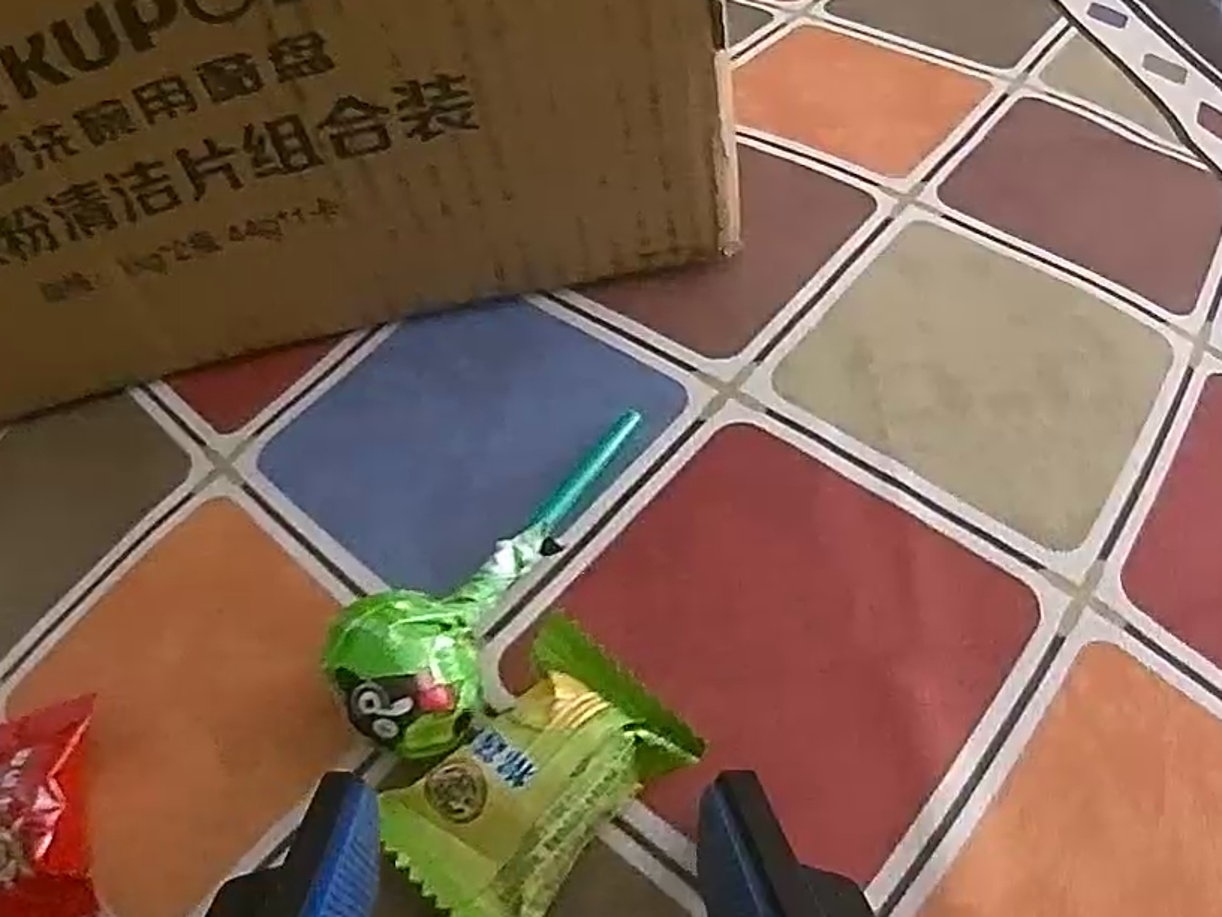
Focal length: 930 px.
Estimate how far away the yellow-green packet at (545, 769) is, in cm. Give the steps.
Real span ≈ 4.2 cm
Edge pixels: (427, 895), (633, 678)
Span in pixels = √((633 − 427)² + (895 − 678)²) = 299 px
Distance from the camera = focal length × real span / span in pixels = 930 × 4.2 / 299 = 13.1 cm
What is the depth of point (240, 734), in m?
0.152
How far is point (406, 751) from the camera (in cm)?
12.9
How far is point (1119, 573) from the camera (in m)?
0.134
